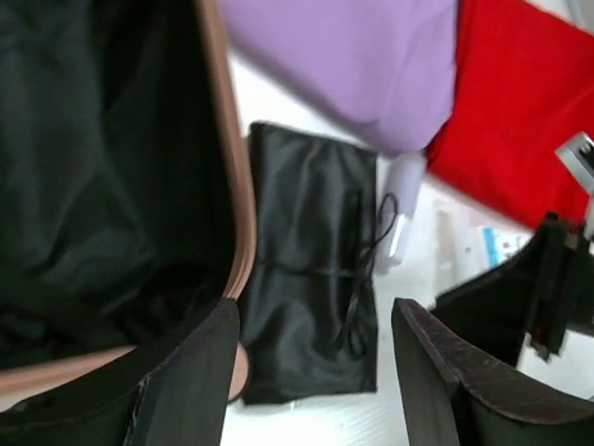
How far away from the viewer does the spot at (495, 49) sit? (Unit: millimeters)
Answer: It's about 594 mm away.
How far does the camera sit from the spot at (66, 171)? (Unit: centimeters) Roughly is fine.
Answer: It's about 39 cm away.
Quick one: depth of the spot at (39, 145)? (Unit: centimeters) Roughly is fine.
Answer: Roughly 38 cm from the viewpoint.
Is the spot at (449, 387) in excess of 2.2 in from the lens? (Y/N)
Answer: Y
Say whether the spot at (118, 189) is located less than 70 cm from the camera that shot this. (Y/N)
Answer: Y
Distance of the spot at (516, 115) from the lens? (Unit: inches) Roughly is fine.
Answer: 23 in or so.
